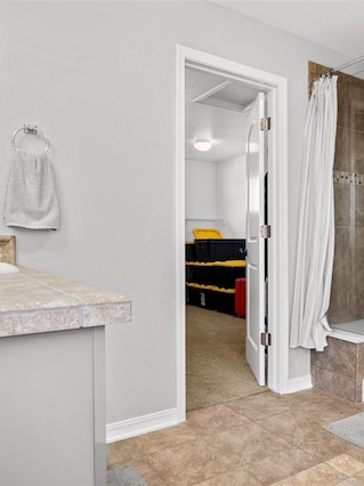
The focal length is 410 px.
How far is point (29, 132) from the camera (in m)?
1.93
